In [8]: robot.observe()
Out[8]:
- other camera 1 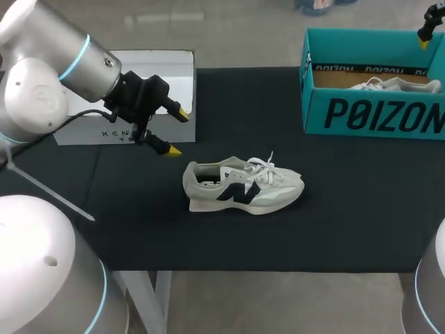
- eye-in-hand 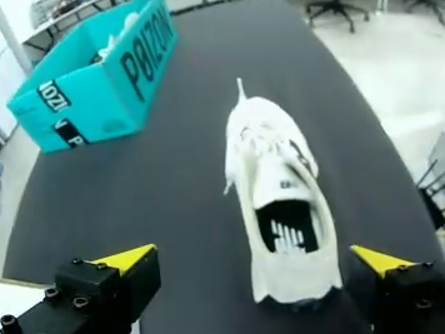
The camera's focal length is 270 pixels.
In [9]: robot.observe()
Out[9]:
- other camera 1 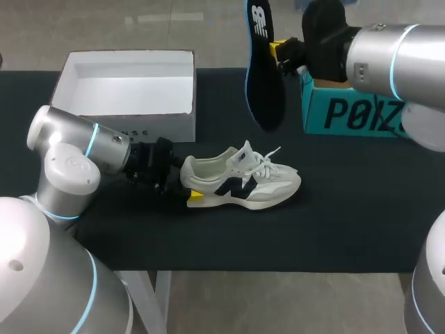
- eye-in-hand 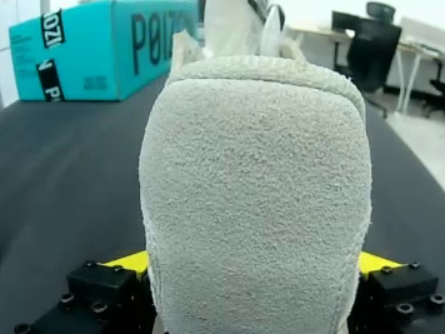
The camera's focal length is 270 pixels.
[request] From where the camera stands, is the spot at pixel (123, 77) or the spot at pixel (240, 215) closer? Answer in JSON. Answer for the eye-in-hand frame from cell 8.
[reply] {"answer": "spot at pixel (240, 215)"}
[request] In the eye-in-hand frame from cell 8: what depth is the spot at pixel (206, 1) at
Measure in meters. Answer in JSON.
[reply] {"answer_m": 2.65}
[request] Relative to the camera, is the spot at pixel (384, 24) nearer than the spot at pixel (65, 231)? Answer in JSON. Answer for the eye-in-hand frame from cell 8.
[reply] {"answer": false}
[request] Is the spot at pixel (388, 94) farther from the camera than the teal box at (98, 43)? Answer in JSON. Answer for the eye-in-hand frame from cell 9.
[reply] {"answer": true}
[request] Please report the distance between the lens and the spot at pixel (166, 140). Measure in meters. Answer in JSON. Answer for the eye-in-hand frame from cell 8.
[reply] {"answer_m": 0.44}
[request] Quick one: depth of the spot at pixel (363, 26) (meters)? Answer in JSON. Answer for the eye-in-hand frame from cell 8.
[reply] {"answer_m": 1.93}
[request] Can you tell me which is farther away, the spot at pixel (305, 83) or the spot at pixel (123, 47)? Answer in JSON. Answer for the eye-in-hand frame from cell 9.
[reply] {"answer": "spot at pixel (123, 47)"}
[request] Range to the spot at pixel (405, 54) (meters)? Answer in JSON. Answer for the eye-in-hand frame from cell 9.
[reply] {"answer_m": 2.38}
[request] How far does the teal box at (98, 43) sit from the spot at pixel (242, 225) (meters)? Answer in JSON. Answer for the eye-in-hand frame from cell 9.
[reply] {"answer_m": 0.38}
